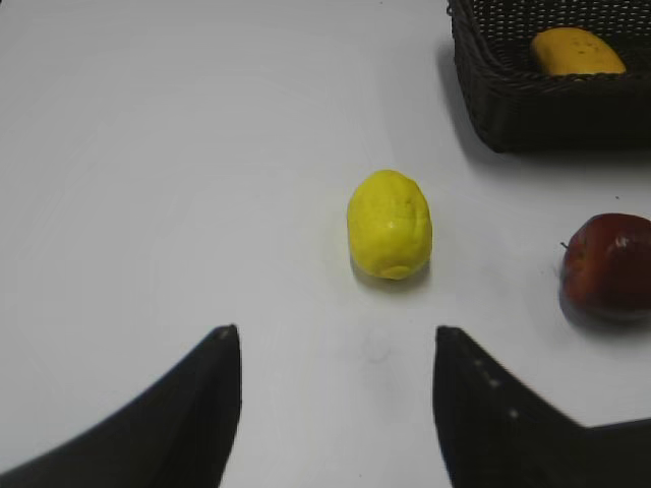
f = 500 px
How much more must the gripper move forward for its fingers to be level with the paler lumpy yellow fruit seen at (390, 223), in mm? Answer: It's 173 millimetres.
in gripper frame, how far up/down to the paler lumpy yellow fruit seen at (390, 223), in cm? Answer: The TCP, moving up or down in the gripper's own frame to center on the paler lumpy yellow fruit seen at (390, 223), needs to go 2.5 centimetres down.
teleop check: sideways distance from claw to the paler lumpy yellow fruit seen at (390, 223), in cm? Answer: For the paler lumpy yellow fruit seen at (390, 223): 3.3 centimetres right.
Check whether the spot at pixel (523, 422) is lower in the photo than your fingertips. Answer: Yes.
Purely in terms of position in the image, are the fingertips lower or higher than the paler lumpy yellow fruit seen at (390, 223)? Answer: The fingertips are lower in the image.
